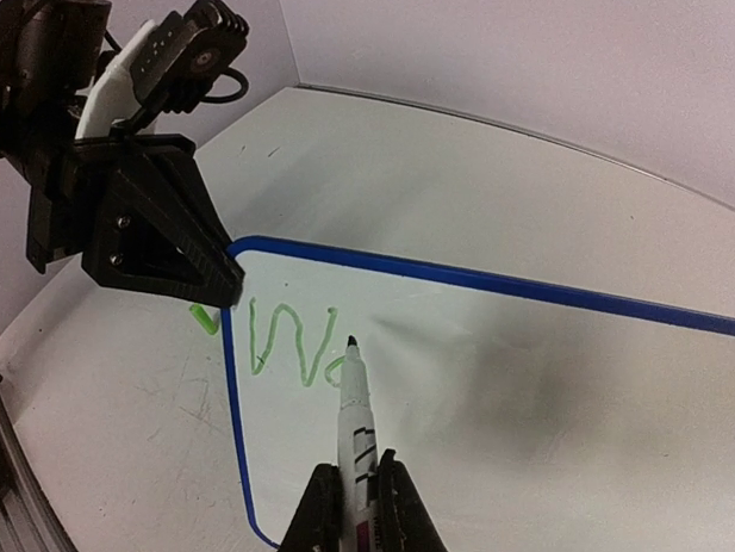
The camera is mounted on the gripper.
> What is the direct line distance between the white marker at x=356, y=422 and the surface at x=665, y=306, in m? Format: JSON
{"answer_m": 0.104}
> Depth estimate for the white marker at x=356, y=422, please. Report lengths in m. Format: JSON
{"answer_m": 0.105}
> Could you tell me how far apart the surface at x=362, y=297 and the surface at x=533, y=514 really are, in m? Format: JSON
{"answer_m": 0.126}
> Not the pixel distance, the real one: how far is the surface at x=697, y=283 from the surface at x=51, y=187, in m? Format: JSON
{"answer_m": 0.521}
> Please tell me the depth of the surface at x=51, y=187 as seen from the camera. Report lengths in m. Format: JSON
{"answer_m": 0.140}
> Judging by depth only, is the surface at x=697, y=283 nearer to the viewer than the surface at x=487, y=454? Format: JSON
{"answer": false}
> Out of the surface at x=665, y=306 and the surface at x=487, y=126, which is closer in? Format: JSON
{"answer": "surface at x=665, y=306"}
